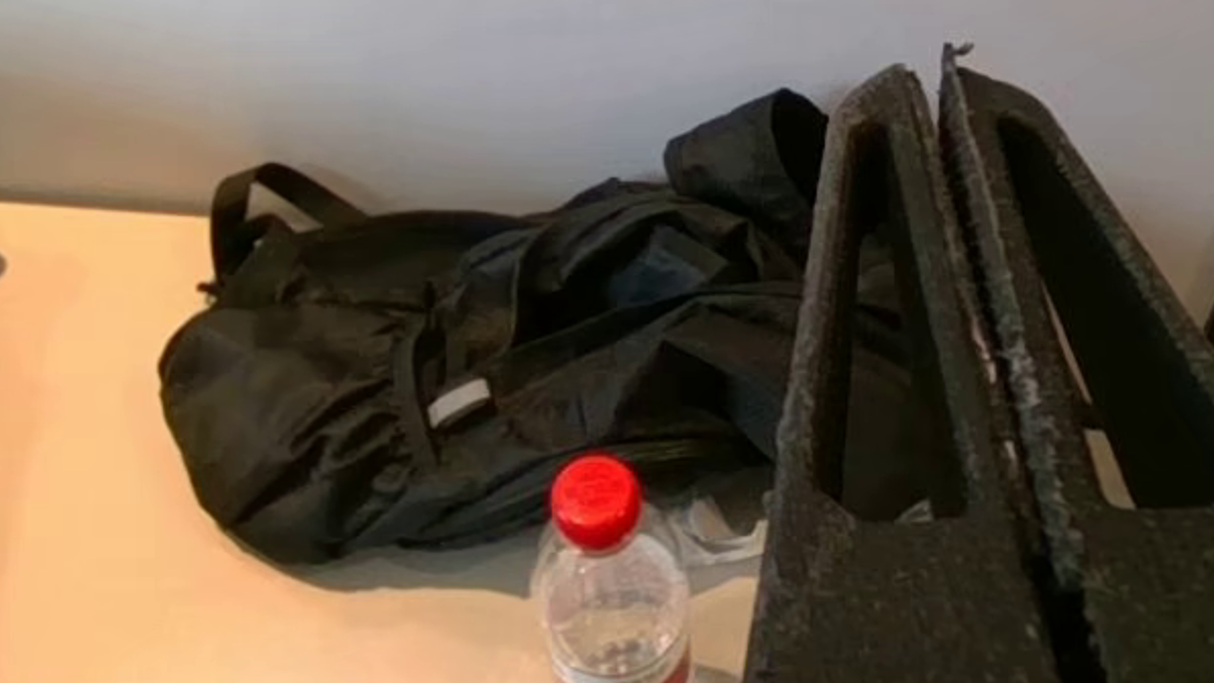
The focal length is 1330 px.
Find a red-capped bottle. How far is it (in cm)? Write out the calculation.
Position in the image: (608, 586)
Opposite edges: (544, 630), (686, 594)
Apparent span = √((686 - 544)² + (630 - 594)²) = 146 px
Actual span ≈ 6.1 cm
Distance from the camera = focal length · actual span / apparent span = 1330 · 6.1 / 146 = 55.6 cm
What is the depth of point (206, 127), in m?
0.83
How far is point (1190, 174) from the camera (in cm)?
78.5
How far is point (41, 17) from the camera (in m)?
0.78
